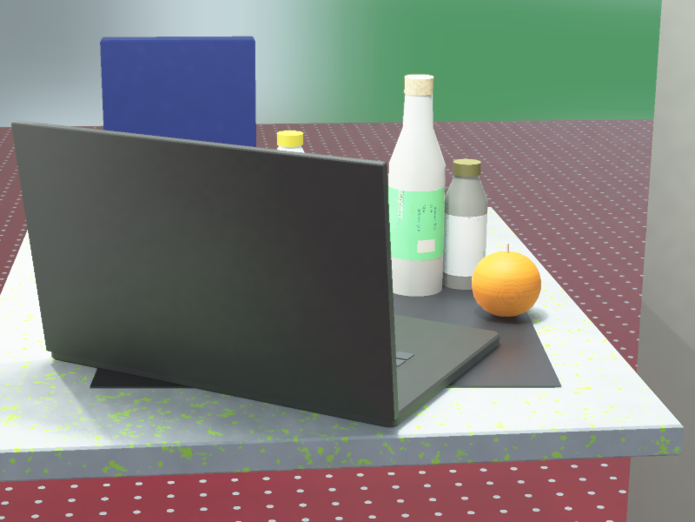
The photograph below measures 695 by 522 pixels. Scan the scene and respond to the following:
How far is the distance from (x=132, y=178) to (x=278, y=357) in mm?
194

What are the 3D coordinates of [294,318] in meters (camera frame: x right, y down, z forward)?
(-0.044, 0.048, 1.161)

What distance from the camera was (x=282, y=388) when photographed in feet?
3.920

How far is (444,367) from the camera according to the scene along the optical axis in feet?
4.147

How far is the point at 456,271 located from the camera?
60.24 inches

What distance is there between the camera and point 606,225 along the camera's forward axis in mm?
4392

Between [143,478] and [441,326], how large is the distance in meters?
1.338

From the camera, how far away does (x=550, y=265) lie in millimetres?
3954

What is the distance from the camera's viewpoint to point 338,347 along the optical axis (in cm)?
115.1

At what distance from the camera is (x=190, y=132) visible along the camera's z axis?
3.666m

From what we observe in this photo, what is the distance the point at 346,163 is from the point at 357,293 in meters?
0.109

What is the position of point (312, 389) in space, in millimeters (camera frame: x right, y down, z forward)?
(-29, 107, 1180)

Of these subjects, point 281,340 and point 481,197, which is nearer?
point 281,340

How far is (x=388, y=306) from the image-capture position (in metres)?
1.113

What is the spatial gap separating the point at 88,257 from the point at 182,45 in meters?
2.432

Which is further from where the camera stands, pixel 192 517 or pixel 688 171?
pixel 192 517

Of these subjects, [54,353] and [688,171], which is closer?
[54,353]
